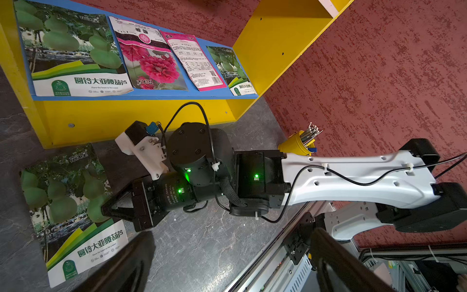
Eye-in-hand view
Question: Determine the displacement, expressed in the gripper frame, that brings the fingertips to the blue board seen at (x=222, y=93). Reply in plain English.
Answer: In the tool frame, the blue board is offset from the fingertips by 0.023 m to the left, 0.004 m up and 0.386 m forward.

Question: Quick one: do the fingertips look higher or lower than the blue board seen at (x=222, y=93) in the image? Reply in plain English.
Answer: The fingertips are lower in the image.

